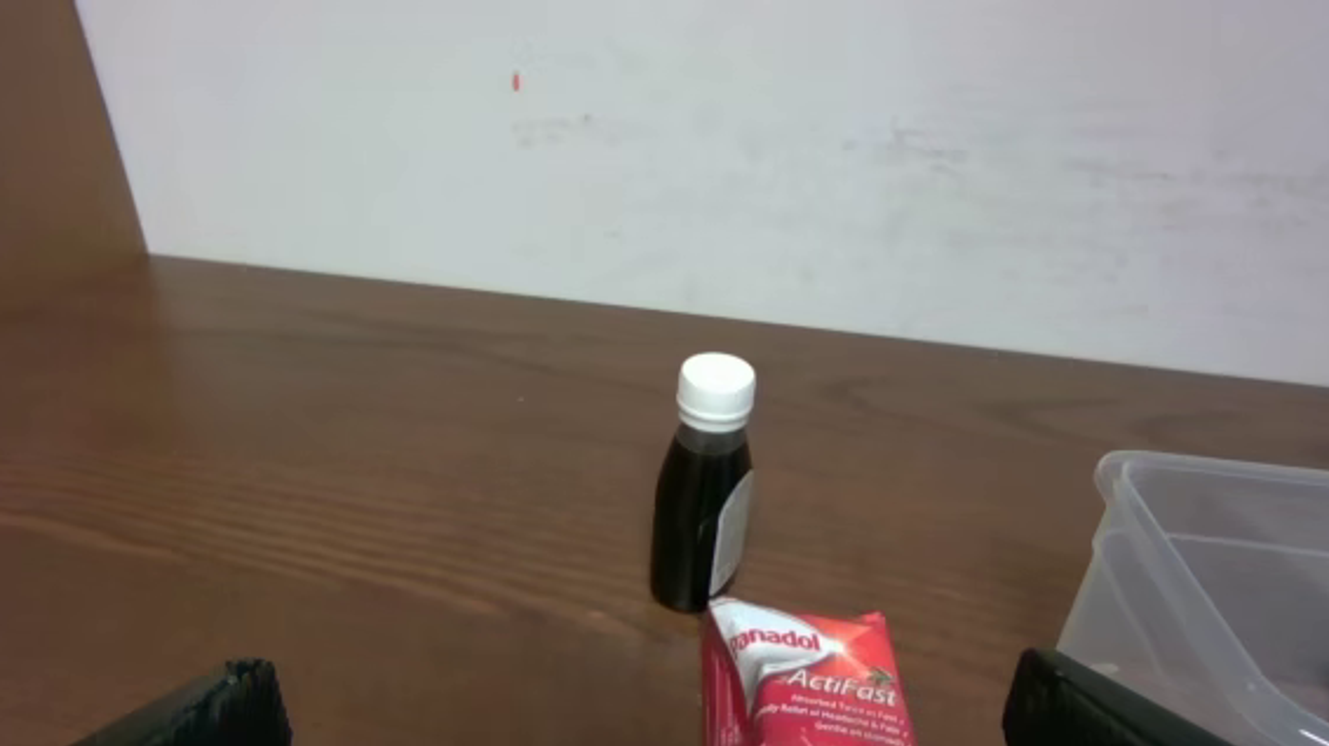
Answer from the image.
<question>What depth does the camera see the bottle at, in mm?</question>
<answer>About 311 millimetres</answer>
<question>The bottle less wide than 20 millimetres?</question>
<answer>No</answer>
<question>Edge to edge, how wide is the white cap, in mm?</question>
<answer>About 28 millimetres</answer>
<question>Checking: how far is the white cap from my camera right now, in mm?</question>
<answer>About 294 millimetres</answer>
